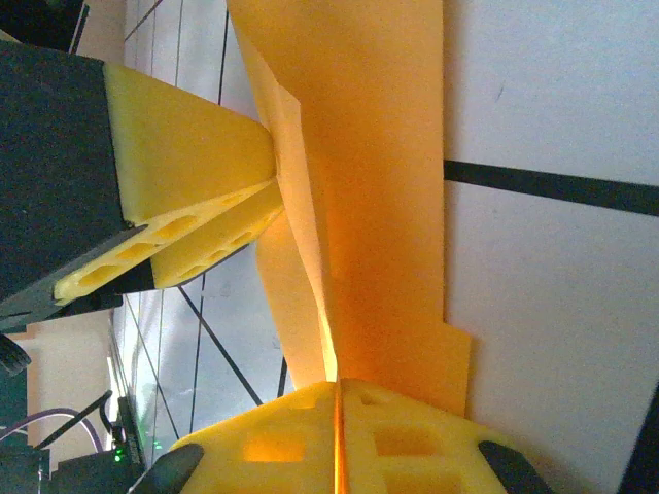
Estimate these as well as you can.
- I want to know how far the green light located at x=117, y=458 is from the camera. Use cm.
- 40.1 centimetres
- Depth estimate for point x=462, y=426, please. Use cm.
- 6.7 centimetres
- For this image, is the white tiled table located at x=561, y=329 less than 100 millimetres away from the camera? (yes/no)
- yes
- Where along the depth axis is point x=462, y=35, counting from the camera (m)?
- 0.080 metres
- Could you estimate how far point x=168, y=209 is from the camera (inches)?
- 3.2 inches
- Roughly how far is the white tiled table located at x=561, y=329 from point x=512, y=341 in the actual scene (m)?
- 0.009 metres
